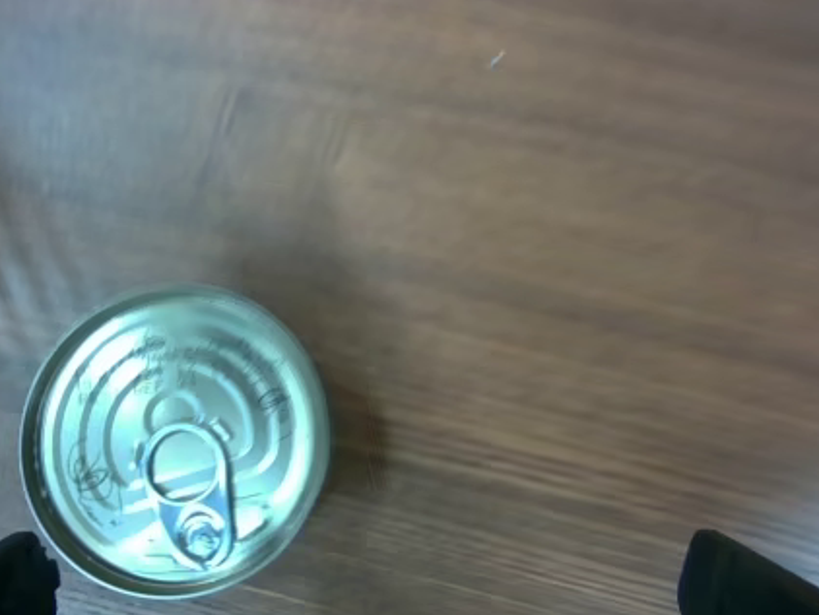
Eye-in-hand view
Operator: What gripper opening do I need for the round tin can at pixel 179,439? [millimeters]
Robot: approximately 76 millimeters
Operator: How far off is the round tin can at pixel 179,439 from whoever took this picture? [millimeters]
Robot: approximately 156 millimeters
